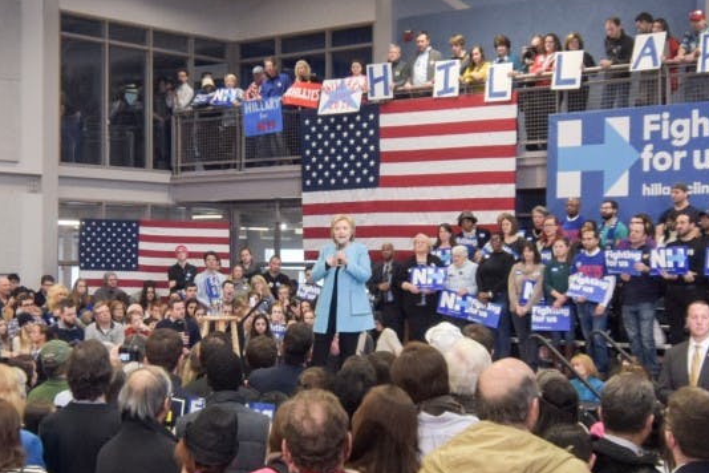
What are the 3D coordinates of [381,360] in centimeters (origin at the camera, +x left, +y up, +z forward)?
(-13, -61, 547)

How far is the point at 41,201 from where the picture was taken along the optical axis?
19.5 metres

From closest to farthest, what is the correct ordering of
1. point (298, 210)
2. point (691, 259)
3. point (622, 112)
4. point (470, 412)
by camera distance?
point (470, 412), point (691, 259), point (622, 112), point (298, 210)

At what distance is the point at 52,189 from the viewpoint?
19722 mm

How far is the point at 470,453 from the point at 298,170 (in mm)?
15369

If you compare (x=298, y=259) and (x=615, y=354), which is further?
(x=298, y=259)

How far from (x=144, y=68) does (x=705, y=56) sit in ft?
38.6

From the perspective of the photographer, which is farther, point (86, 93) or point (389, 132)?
point (86, 93)

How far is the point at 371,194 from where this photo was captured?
1665 cm

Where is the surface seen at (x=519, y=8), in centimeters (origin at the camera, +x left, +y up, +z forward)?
(-269, 368, 1834)

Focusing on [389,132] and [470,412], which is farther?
[389,132]

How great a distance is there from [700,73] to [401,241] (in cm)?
493

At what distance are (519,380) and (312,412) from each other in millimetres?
645

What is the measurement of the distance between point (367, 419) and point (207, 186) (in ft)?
56.3

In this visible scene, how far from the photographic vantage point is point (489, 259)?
1309cm

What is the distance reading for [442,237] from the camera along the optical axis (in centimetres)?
1416

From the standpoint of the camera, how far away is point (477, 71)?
15.6 meters

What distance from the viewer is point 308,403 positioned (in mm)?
3096

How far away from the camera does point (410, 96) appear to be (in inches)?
650

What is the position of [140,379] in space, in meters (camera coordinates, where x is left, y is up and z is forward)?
(0.80, -0.54, 4.22)

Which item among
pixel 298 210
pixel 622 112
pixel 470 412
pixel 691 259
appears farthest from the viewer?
pixel 298 210

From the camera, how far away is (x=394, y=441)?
3564 mm

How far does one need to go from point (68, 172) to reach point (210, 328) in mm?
6273
